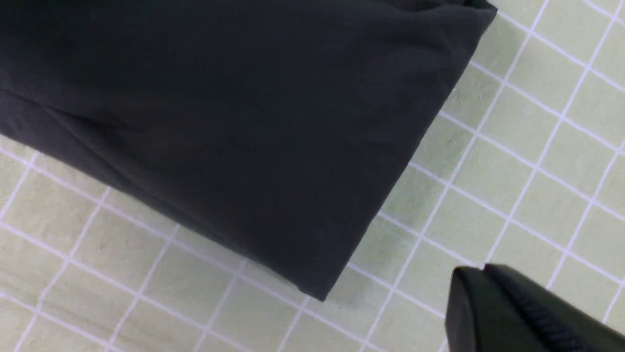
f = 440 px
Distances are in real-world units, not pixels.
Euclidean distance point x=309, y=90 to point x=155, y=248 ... 139 mm
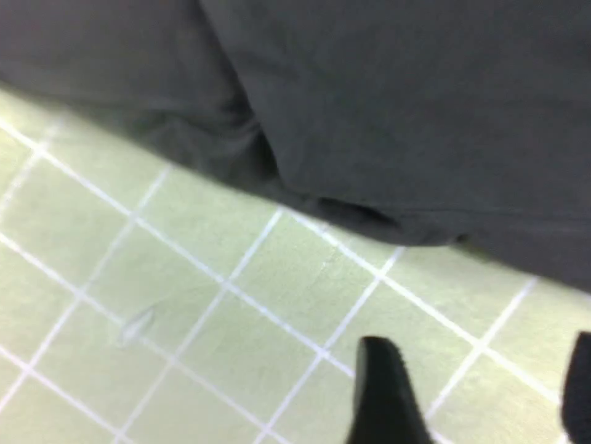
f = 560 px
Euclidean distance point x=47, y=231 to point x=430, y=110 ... 164 mm
